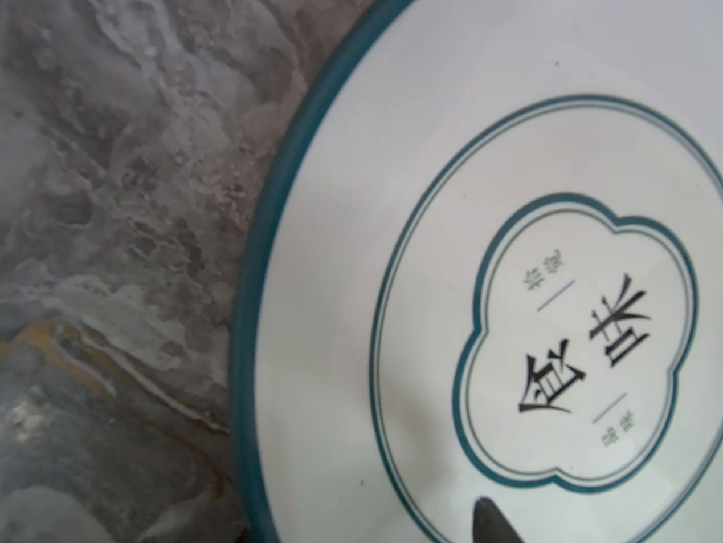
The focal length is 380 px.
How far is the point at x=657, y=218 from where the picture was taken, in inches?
4.5 in
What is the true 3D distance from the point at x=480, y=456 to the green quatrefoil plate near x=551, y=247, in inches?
2.3 in
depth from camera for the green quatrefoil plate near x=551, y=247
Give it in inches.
4.2 in
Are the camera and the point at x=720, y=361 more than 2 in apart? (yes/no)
Yes
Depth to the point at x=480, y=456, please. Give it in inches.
4.2 in
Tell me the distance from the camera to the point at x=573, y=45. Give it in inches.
3.9 in
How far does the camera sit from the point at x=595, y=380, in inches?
4.5 in
